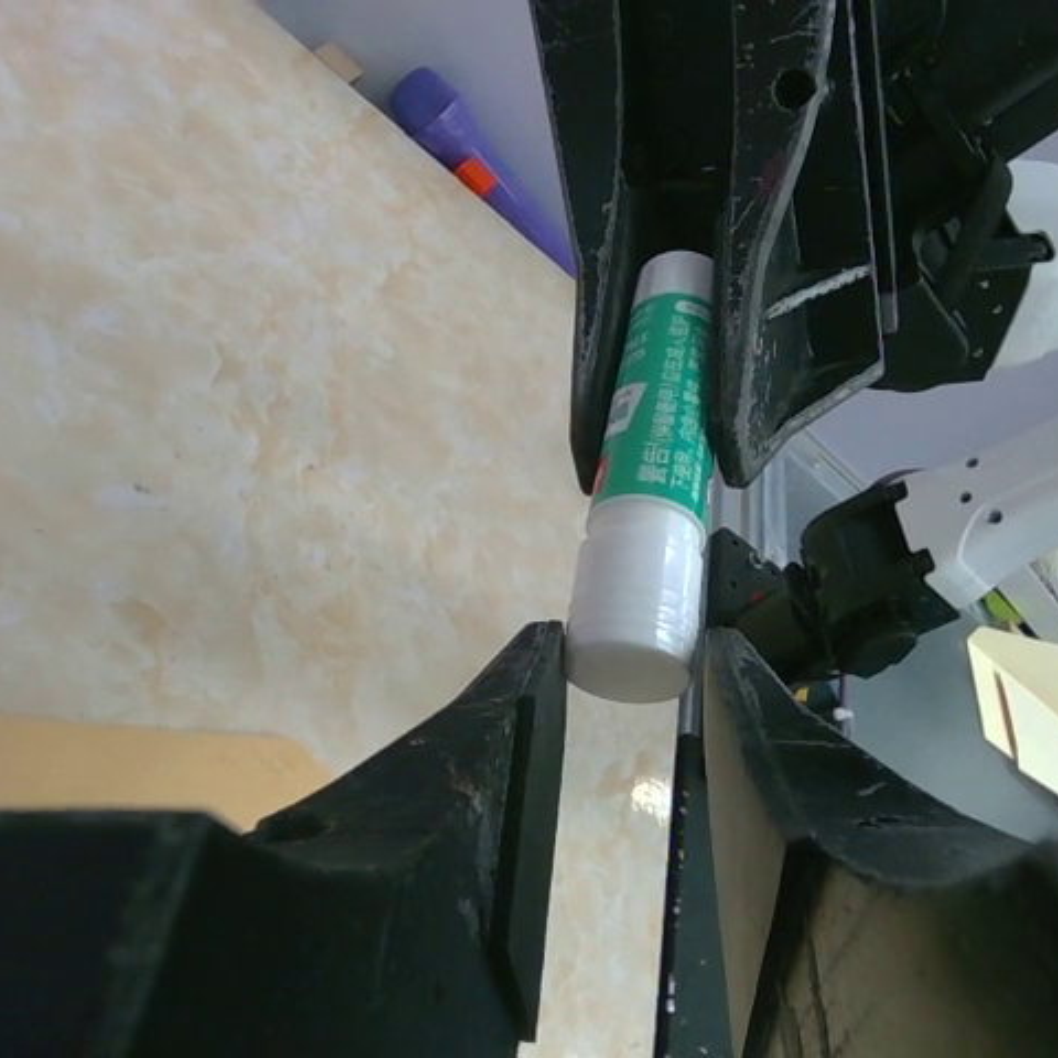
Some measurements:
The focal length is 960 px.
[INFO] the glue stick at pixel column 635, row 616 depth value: 13.5 cm
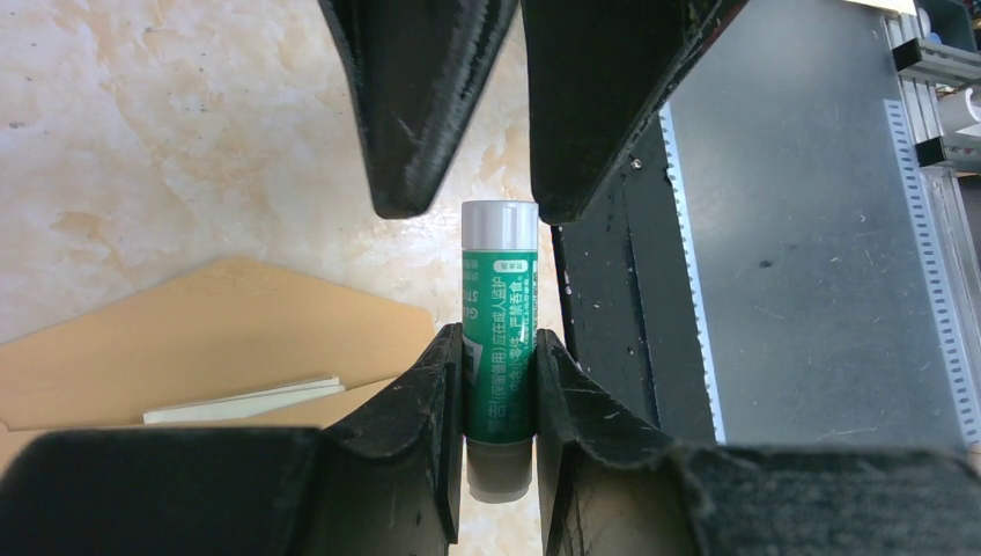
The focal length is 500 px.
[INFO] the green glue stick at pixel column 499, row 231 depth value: 11.9 cm
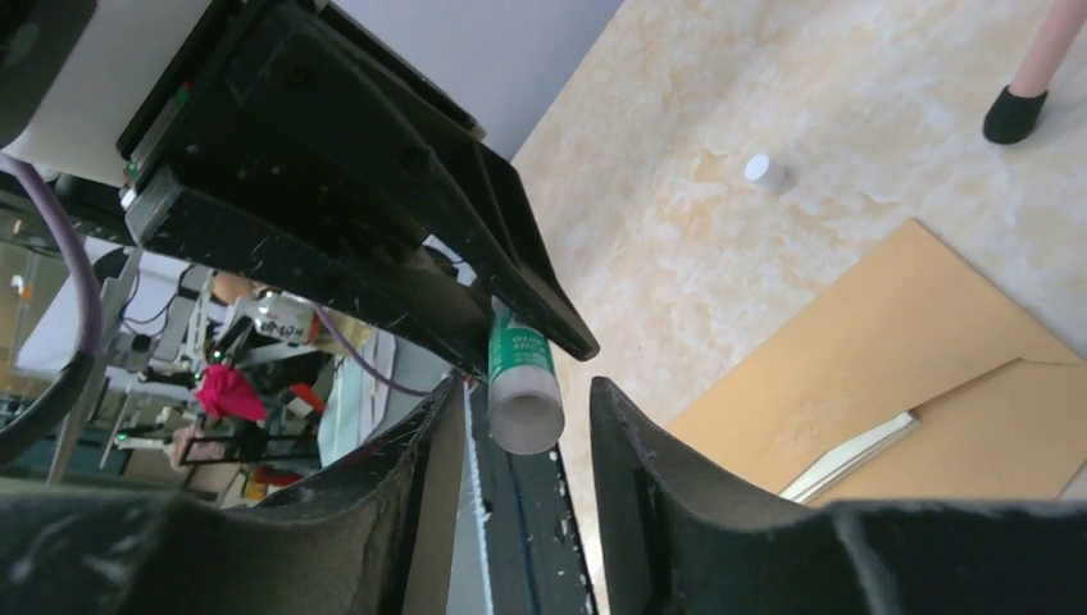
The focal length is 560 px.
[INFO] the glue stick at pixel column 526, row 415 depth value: 13.9 cm
